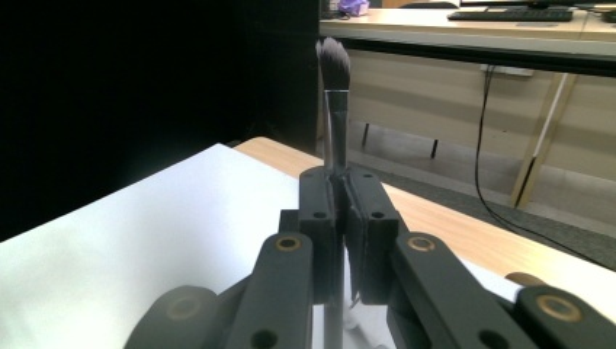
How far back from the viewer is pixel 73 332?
12.08 inches

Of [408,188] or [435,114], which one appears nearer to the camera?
[435,114]

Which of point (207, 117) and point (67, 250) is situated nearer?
point (67, 250)

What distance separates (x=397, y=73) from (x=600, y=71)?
799 mm

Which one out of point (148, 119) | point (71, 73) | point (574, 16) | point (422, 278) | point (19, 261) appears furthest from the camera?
point (574, 16)

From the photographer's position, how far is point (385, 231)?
0.075 metres

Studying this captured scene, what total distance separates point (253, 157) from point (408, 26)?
1.014 m

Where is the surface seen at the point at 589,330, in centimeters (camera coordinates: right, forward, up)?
(4.4, 4.9, -2.4)

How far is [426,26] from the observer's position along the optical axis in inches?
48.82

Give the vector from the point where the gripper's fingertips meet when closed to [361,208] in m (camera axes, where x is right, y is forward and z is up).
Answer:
(0.005, -0.032, -0.002)

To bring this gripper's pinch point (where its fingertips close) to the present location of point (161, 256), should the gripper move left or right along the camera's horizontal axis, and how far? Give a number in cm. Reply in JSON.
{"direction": "left", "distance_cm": 18.6}

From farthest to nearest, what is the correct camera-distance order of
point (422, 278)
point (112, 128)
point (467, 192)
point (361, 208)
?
point (467, 192), point (112, 128), point (361, 208), point (422, 278)

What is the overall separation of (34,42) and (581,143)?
1701mm

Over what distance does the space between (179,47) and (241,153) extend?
0.666 m

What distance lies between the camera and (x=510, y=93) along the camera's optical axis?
3.960 ft

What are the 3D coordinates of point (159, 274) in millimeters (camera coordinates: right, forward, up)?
(-170, 361, -115)

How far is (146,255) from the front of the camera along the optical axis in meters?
0.387

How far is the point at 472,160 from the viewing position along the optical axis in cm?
175.0

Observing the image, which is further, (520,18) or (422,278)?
(520,18)

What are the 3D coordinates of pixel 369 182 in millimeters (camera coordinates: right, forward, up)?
(18, 92, -3)

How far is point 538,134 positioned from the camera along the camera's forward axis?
1219 mm

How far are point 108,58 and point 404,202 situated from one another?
872 mm

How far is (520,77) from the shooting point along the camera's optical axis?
1163 millimetres

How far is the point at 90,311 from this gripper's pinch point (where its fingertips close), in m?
0.343

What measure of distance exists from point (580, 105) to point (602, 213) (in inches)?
22.05

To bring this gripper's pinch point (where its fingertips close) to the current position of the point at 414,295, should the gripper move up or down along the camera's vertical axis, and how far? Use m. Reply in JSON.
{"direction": "down", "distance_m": 0.017}

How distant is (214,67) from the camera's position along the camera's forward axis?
1203mm
